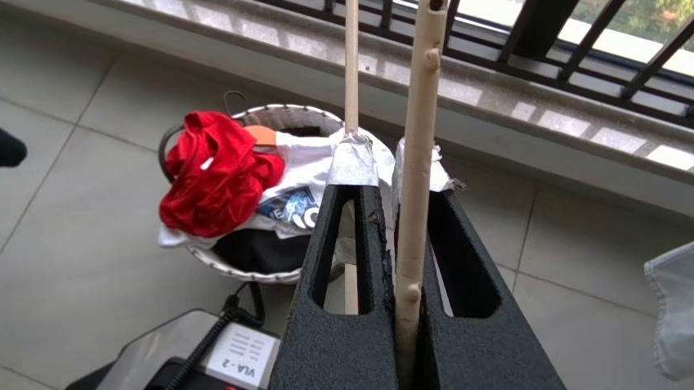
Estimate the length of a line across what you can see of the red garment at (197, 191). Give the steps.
Actual size ≈ 21.6 cm
Opposite edges: (170, 227), (246, 131)
Apparent size = √((246 − 170)² + (227 − 131)²) = 122 px
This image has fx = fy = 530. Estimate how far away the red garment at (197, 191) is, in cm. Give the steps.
Depth = focal length × actual size ÷ apparent size = 530 × 21.6 ÷ 122 = 93.8 cm
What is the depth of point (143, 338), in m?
0.99
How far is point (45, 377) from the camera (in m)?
1.20
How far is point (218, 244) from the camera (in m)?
1.02
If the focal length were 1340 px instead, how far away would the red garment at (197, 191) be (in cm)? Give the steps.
Depth = focal length × actual size ÷ apparent size = 1340 × 21.6 ÷ 122 = 237.2 cm
